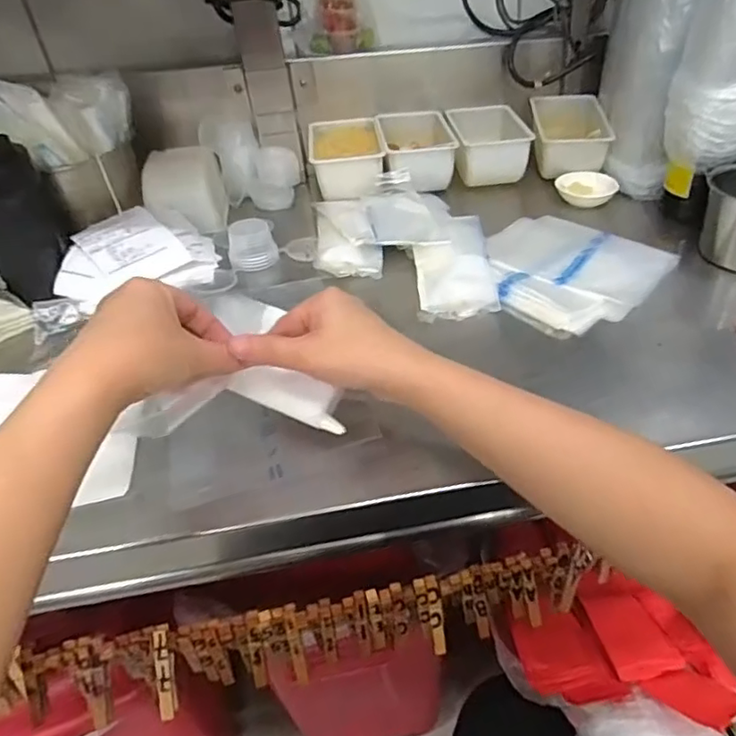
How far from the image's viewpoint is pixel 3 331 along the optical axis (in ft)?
1.842

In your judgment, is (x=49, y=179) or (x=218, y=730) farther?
(x=218, y=730)

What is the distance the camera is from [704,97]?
0.524m

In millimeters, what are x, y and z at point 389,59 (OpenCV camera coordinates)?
(31, -420, 768)

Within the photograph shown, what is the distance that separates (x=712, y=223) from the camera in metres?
0.546

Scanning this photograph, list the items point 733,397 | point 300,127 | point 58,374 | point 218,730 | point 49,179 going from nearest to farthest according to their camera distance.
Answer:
point 58,374, point 733,397, point 49,179, point 300,127, point 218,730

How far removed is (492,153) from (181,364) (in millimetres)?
517

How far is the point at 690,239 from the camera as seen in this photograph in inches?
24.91

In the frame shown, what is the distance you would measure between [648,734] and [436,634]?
0.679ft

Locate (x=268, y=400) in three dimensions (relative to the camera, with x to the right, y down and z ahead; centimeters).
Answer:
(-7.0, 2.2, 43.5)

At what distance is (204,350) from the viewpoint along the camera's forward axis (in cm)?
38.6

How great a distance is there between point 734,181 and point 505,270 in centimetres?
25.4

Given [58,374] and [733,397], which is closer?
[58,374]

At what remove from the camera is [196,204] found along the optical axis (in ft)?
2.270

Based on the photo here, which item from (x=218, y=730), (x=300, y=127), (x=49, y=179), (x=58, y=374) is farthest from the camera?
(x=218, y=730)

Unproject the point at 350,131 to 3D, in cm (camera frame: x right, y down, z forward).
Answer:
(-2.0, -30.7, 74.3)

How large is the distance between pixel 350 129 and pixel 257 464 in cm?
49.8

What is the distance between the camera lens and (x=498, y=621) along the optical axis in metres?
0.594

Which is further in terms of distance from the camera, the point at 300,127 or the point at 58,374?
the point at 300,127

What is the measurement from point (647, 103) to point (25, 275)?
0.675 metres

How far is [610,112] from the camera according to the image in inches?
27.02

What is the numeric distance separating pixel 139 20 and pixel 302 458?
60.9 cm

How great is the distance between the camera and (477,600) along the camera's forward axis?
0.534 metres
